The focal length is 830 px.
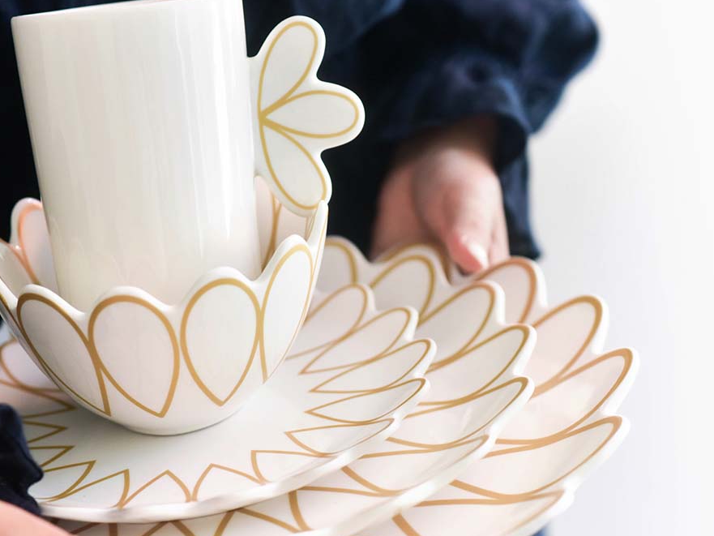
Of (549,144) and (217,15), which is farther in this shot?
(549,144)

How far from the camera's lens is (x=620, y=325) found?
805 millimetres

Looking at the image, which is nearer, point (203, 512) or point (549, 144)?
point (203, 512)

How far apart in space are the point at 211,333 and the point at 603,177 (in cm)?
58

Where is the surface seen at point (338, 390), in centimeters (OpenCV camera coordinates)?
(-1, 5, 34)

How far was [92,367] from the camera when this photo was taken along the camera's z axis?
30 centimetres

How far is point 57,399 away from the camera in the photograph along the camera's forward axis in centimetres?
37

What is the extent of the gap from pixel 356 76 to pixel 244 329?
0.31 meters

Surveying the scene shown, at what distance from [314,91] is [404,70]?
0.24 meters

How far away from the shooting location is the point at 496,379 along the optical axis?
33 cm

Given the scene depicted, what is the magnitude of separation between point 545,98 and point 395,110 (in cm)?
12

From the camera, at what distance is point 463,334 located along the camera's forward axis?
15.1 inches

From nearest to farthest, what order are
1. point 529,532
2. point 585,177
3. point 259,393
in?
point 529,532
point 259,393
point 585,177

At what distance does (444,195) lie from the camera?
1.63ft

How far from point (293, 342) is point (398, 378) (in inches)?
2.6

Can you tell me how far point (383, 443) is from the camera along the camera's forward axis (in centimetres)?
31

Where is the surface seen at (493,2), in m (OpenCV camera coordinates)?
(0.09, -0.17, 0.54)

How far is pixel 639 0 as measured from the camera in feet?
2.59

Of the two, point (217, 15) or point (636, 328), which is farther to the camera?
point (636, 328)

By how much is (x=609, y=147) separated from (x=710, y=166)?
0.32 ft

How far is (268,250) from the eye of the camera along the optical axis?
0.37 m

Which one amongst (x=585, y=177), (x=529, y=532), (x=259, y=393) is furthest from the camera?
(x=585, y=177)

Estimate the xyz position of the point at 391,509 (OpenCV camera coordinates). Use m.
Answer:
(0.01, 0.08, 0.26)
